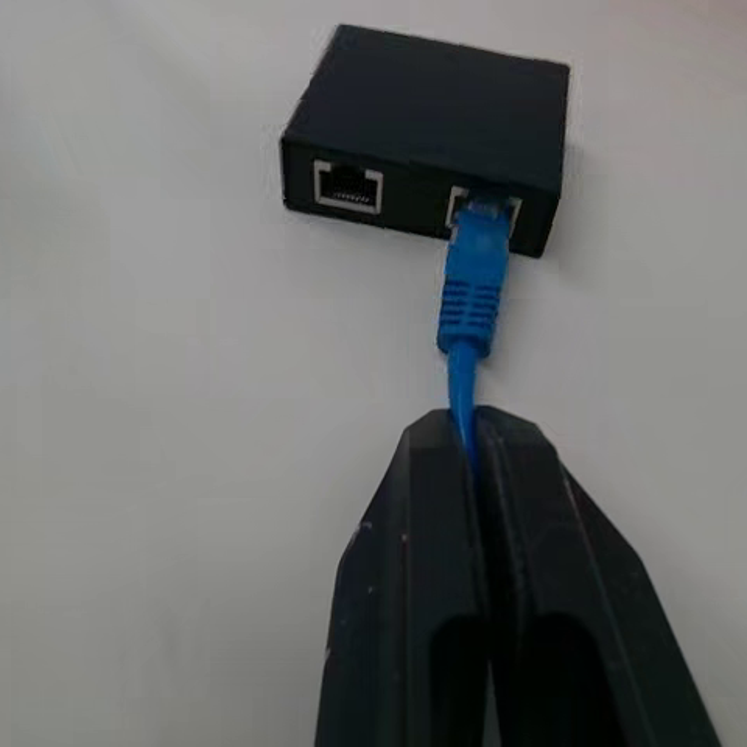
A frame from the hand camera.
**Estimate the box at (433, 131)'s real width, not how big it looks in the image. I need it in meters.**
Around 0.057 m.

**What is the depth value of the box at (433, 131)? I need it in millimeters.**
Around 127 mm.

